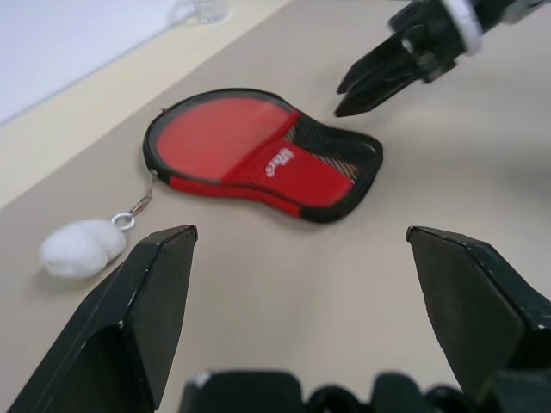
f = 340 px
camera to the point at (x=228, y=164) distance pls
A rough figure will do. 35 cm.
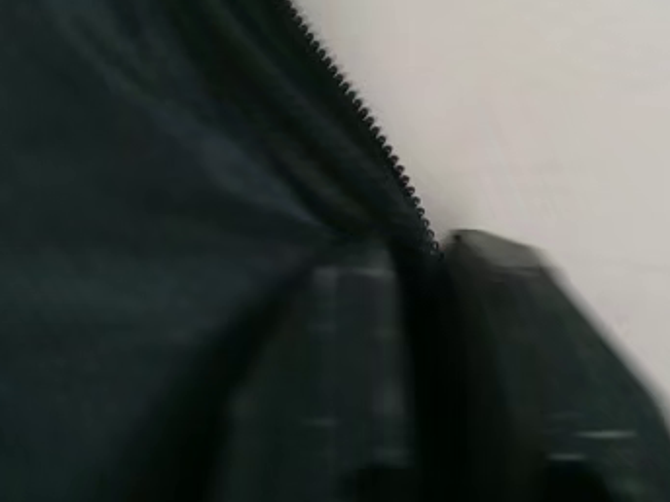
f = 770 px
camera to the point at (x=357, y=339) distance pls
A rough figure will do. 7 cm.
